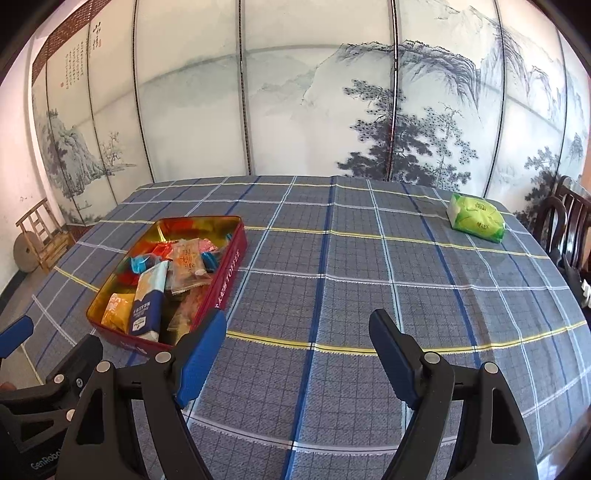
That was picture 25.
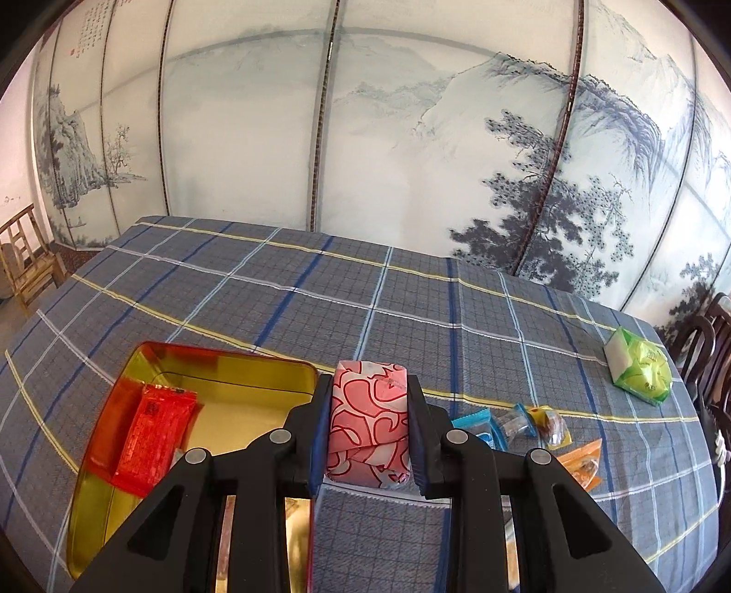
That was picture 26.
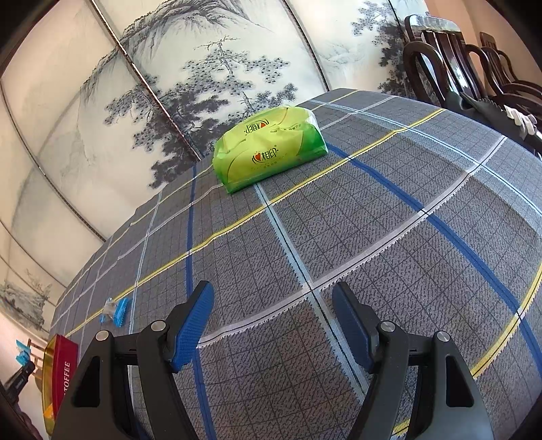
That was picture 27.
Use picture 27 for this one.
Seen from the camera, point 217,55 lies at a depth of 413 mm.
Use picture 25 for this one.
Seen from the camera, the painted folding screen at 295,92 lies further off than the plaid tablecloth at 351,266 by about 271 mm.
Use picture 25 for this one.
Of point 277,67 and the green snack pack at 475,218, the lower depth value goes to the green snack pack at 475,218.
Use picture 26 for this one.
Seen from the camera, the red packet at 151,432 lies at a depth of 166 mm.
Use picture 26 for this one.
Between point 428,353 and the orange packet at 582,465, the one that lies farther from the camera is point 428,353.
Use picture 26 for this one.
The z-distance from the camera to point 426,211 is 591 mm.
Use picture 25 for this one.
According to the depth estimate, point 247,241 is 389 mm from the camera.
